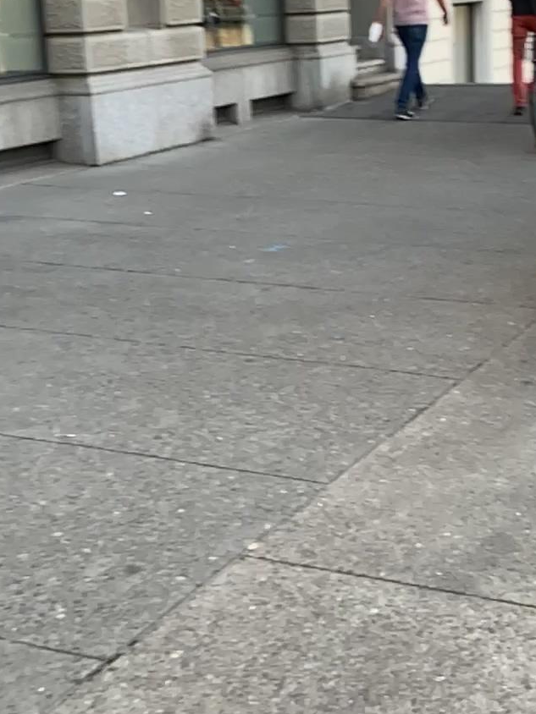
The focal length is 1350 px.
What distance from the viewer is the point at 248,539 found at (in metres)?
3.64

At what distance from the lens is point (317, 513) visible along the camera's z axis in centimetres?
378

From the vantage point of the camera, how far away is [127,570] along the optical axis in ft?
11.4

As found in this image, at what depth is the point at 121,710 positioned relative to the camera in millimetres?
2837

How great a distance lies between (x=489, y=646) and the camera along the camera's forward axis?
2991 mm

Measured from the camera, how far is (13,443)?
14.5ft

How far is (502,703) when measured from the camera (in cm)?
276

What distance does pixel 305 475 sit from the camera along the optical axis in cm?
406
